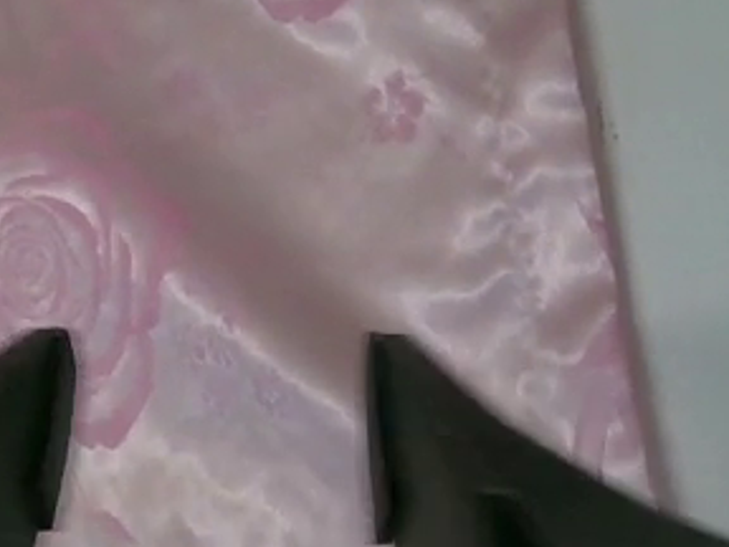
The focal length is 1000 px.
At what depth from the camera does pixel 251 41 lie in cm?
37.2

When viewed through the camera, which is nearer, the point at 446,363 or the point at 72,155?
the point at 446,363

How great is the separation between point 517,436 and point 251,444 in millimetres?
271

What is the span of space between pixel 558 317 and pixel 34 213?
0.220 m

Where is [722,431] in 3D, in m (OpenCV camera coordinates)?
(0.104, 0.046, 0.306)

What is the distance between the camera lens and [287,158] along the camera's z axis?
36.7cm

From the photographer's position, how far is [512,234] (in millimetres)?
329

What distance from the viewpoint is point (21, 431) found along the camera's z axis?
12.7 cm

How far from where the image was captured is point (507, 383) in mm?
327

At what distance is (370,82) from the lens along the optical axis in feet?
1.154

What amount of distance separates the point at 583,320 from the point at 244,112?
0.147 meters

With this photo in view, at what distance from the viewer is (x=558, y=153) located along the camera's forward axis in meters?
0.325

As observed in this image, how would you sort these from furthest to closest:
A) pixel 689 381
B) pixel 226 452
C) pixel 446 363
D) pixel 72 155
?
pixel 72 155
pixel 226 452
pixel 446 363
pixel 689 381

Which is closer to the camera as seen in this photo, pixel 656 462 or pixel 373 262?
pixel 656 462

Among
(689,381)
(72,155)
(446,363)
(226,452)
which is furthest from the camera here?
(72,155)

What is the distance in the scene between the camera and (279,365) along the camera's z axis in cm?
36.1

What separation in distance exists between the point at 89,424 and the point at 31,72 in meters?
0.152

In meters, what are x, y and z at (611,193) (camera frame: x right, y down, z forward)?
(0.077, -0.025, 0.322)

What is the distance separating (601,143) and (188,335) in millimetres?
165

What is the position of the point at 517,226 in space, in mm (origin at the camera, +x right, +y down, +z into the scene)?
(49, -15, 328)

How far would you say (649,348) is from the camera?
1.032ft

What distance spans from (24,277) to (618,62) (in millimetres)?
249

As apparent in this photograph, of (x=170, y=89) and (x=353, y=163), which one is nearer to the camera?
(x=353, y=163)
